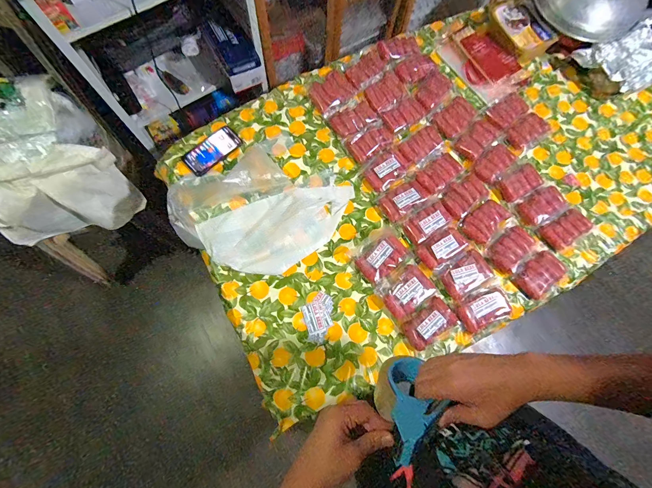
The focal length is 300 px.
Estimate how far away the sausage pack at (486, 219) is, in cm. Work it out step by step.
Edge pixels: (467, 238), (502, 205)
True span ≈ 12.9 cm
Span in pixels = sqrt((502 - 467)^2 + (238 - 205)^2) = 48 px
Depth = focal length * true span / span in pixels = 300 * 12.9 / 48 = 80.6 cm
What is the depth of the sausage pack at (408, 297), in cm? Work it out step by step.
Edge pixels: (386, 308), (425, 274)
True span ≈ 13.0 cm
Span in pixels = sqrt((425 - 386)^2 + (308 - 274)^2) = 52 px
Depth = focal length * true span / span in pixels = 300 * 13.0 / 52 = 75.0 cm
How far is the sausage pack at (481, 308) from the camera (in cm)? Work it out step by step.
Edge pixels: (461, 321), (507, 297)
True span ≈ 13.1 cm
Span in pixels = sqrt((507 - 461)^2 + (321 - 297)^2) = 52 px
Depth = focal length * true span / span in pixels = 300 * 13.1 / 52 = 75.6 cm
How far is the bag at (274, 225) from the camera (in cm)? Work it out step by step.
Edge pixels: (205, 250), (353, 195)
True span ≈ 41.5 cm
Span in pixels = sqrt((353 - 205)^2 + (250 - 195)^2) = 158 px
Depth = focal length * true span / span in pixels = 300 * 41.5 / 158 = 78.8 cm
